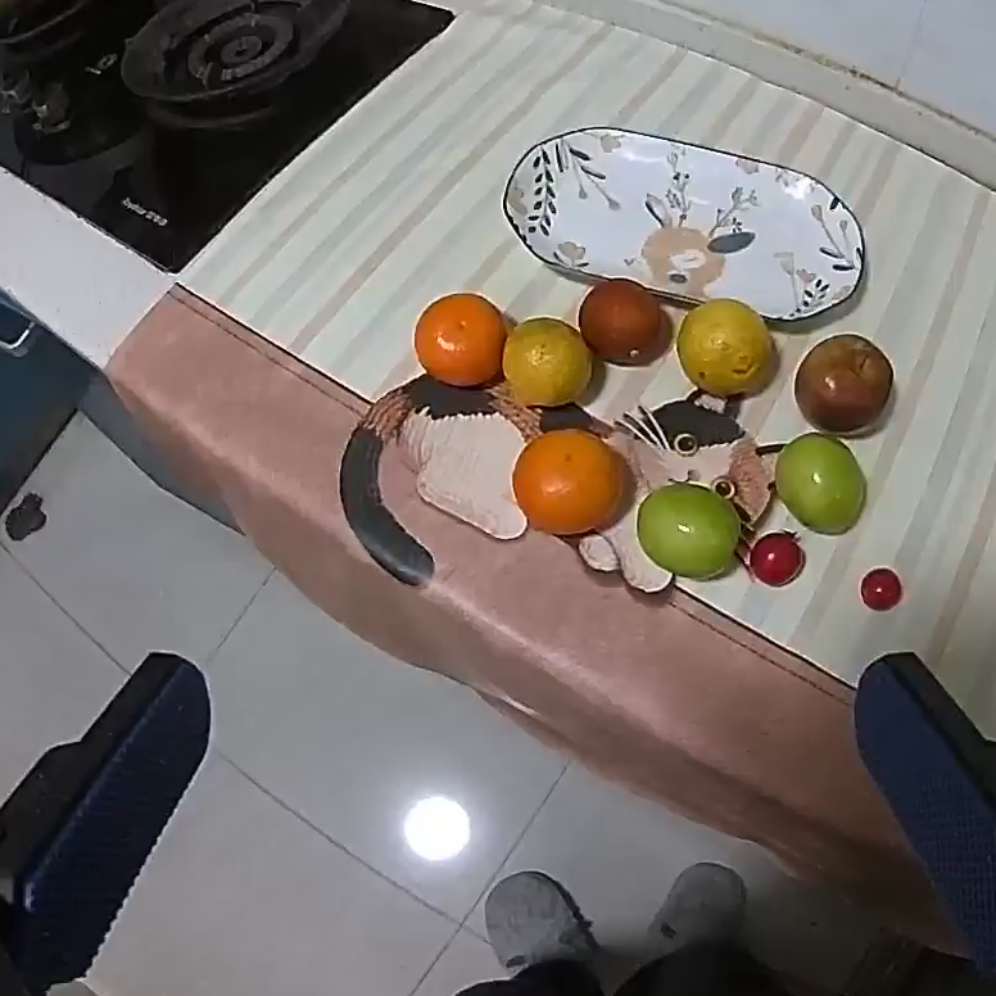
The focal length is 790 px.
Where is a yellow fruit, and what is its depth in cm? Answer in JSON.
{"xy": [548, 363], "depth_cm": 48.9}
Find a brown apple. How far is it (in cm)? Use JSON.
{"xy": [841, 381], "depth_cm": 47.1}
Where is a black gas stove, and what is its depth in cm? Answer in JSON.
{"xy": [155, 98], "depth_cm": 64.4}
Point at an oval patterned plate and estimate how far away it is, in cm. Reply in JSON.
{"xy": [684, 218], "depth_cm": 59.1}
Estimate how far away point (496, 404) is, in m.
0.530
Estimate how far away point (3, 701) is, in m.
1.180
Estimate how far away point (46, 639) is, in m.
1.236
